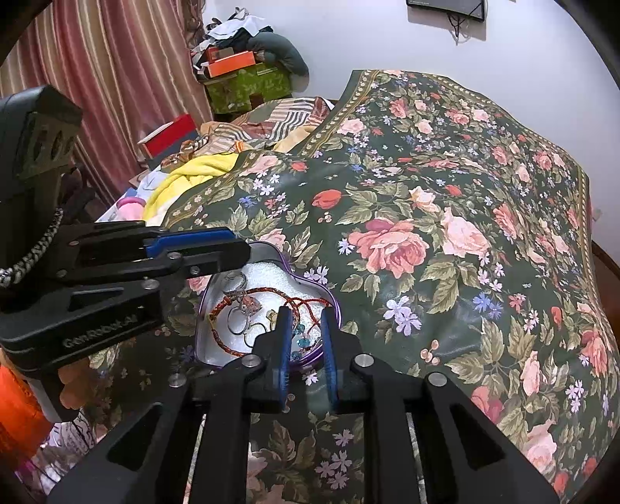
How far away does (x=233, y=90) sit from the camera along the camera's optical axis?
119.7 centimetres

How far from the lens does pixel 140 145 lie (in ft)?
2.793

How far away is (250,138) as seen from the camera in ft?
2.554

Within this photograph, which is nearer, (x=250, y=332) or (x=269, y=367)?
(x=269, y=367)

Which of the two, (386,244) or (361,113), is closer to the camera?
(386,244)

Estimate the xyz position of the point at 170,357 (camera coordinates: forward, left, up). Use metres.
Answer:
(0.165, 0.110, -0.084)

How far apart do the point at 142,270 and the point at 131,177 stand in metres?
1.690

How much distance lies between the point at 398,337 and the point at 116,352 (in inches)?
10.10

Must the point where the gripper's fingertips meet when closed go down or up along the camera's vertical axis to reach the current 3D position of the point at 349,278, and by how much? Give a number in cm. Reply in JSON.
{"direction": "up", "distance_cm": 2.0}

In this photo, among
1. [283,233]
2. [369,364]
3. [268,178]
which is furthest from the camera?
[268,178]

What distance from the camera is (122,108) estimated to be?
0.999 metres

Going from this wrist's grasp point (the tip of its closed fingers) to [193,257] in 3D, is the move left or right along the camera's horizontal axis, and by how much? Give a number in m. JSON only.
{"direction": "left", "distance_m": 0.057}

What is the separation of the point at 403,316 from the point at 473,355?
0.062m

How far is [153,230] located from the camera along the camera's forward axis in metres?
0.130

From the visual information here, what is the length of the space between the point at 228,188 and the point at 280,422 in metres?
0.257

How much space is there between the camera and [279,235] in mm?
224

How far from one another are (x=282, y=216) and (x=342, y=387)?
19.2 centimetres

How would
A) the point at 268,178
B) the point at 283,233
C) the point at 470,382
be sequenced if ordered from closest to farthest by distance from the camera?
the point at 470,382 < the point at 283,233 < the point at 268,178

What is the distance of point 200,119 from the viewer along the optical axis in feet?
4.696

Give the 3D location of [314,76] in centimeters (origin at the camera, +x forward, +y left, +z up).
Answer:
(128.3, -8.3, 121.8)

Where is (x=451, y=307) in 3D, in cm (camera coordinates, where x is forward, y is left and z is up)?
(14.3, -10.6, -3.6)

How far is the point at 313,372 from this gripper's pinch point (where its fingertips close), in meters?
0.052

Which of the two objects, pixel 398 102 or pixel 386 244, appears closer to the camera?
pixel 386 244

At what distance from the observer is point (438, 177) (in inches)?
10.59

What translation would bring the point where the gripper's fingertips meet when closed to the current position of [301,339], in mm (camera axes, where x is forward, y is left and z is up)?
(15, 1, -15)

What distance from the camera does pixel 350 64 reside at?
1.091 metres

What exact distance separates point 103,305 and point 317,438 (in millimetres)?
143
